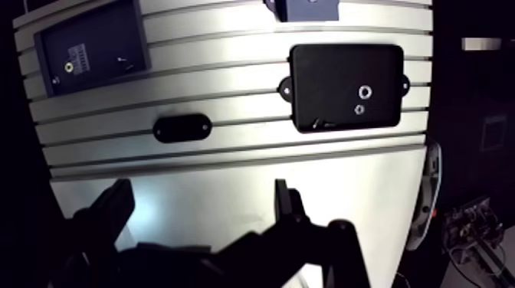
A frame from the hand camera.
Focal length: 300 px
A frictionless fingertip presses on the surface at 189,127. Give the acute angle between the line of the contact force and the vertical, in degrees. 17
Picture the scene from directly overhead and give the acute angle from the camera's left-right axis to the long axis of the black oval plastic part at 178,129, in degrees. 4
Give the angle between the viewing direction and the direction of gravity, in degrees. 21
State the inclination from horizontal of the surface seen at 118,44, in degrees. 2
